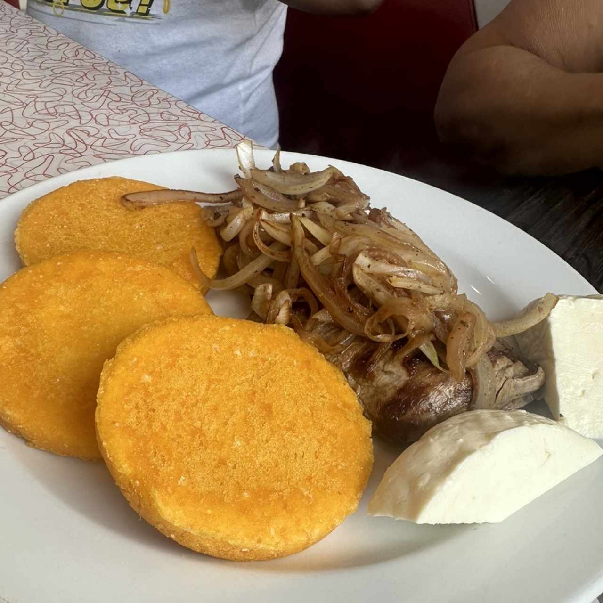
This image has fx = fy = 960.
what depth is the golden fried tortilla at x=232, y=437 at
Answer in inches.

12.3 inches

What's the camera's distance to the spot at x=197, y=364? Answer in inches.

12.9 inches

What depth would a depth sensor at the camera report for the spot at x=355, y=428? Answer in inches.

13.2 inches

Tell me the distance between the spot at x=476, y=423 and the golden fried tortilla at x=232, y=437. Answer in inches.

3.3 inches

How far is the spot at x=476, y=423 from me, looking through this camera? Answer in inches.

13.0 inches

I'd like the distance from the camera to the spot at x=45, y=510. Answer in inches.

11.9 inches

